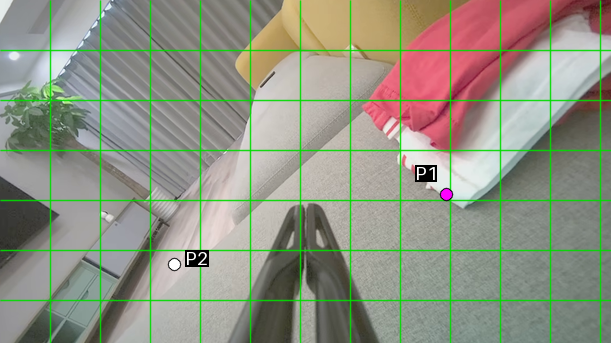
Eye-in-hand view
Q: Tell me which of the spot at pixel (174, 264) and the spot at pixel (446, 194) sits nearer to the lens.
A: the spot at pixel (446, 194)
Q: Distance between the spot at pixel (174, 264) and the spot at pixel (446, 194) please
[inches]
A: 83.7 inches
